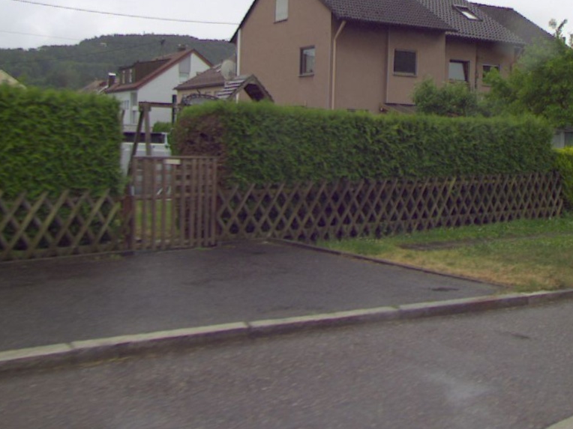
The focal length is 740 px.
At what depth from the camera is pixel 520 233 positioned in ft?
33.9

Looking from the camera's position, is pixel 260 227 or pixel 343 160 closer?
pixel 260 227

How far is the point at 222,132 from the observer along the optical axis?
8.86 m

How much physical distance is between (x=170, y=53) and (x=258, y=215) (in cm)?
6855

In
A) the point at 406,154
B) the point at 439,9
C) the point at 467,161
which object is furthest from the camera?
the point at 439,9

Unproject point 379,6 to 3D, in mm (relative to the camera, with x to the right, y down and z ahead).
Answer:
(4181, -8938, 32414)

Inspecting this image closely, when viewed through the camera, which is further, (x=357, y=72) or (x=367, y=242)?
(x=357, y=72)

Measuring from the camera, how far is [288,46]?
34.4m

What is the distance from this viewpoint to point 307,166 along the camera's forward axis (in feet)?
31.1

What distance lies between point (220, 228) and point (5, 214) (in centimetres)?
259

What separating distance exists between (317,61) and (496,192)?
21278 millimetres

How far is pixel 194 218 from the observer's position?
28.0ft

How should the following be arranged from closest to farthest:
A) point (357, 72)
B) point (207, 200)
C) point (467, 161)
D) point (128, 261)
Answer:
1. point (128, 261)
2. point (207, 200)
3. point (467, 161)
4. point (357, 72)

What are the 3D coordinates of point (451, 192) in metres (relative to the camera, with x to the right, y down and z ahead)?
(2.47, -0.32, 11.04)

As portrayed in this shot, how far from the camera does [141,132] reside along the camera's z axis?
14.2m

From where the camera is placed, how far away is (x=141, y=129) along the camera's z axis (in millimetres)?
14141

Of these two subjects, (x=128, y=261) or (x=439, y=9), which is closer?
(x=128, y=261)

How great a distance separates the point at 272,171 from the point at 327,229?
110 centimetres

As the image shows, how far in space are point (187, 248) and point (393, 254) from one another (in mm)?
2297

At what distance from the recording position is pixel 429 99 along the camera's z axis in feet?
59.2

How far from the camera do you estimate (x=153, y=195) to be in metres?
8.19

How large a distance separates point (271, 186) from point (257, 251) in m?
1.09

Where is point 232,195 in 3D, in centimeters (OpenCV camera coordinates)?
(-62, -22, 875)
